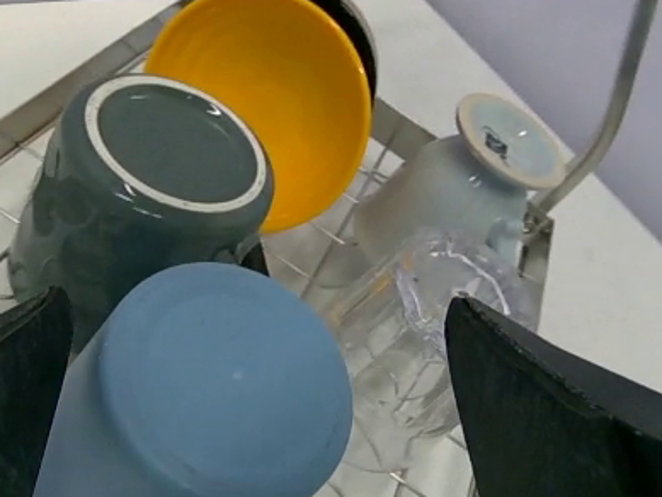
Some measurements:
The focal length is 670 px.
Operator: What is the distance between the camera and pixel (417, 467) in inches?
Robot: 15.1
Operator: Is pixel (332, 91) farther from the camera than pixel (635, 467), or is it the other way around?
Robot: pixel (332, 91)
Operator: Can you tell how far pixel (152, 342) is from the camera in inches?
Robot: 5.7
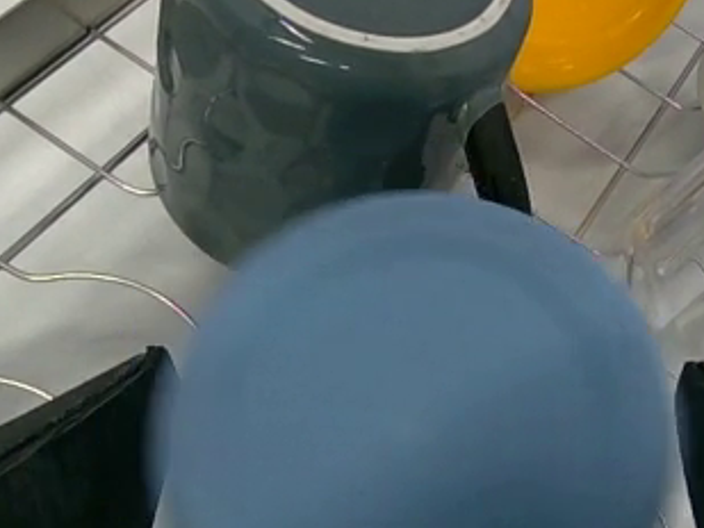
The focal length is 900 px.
Operator: What is the distance between the camera and pixel (408, 67) in inches?
Robot: 7.3
Operator: Is pixel (185, 262) farther from the camera than pixel (702, 444), or is it the other way around?
Robot: pixel (185, 262)
Operator: Can you tell how far pixel (598, 108) is from the camera in inches?
Robot: 14.6
